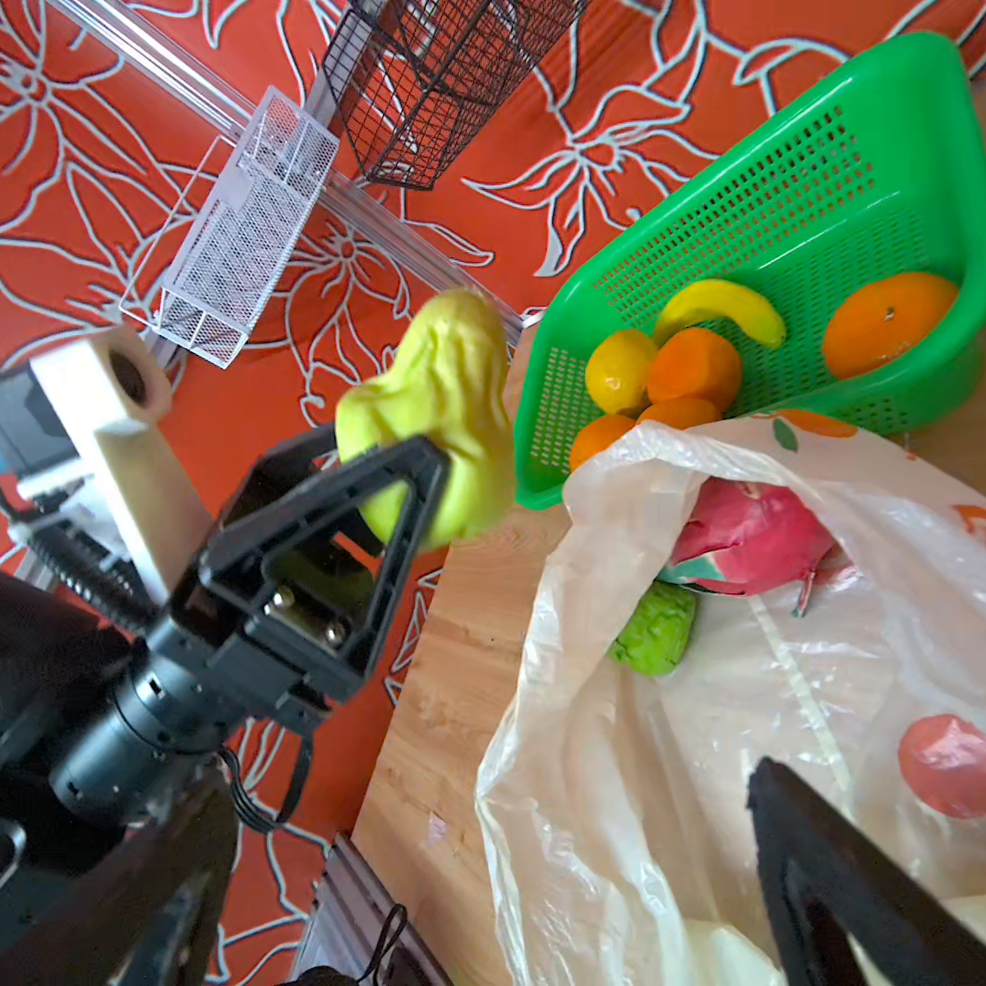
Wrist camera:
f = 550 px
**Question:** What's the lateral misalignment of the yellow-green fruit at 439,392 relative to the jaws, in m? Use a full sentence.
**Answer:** To line the gripper up with the yellow-green fruit at 439,392, it needs to move 0.017 metres to the left.

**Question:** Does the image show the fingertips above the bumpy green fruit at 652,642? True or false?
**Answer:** False.

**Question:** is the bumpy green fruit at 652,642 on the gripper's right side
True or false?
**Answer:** true

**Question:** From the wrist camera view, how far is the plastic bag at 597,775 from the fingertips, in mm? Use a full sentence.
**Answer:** Measured from the fingertips, the plastic bag at 597,775 is 306 millimetres away.

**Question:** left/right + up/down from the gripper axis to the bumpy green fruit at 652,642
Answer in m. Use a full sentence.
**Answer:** In gripper coordinates, pointing the fingers straight at the bumpy green fruit at 652,642 calls for a shift of 0.113 metres to the right and 0.179 metres down.

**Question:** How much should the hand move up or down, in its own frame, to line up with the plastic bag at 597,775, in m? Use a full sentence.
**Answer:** The up/down offset of the plastic bag at 597,775 from the tool axis, in the gripper's frame, is 0.238 metres down.

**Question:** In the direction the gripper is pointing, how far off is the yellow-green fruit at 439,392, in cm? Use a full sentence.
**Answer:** Projected onto the approach axis, the distance from the fingertips to the yellow-green fruit at 439,392 comes to 12.6 centimetres.

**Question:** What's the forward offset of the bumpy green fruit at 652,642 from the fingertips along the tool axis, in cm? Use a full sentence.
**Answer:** The gripper's remaining advance to be level with the bumpy green fruit at 652,642 is 22.9 centimetres.

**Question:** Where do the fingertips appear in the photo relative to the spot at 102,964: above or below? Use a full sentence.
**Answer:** In the photo, the fingertips are above the spot at 102,964.

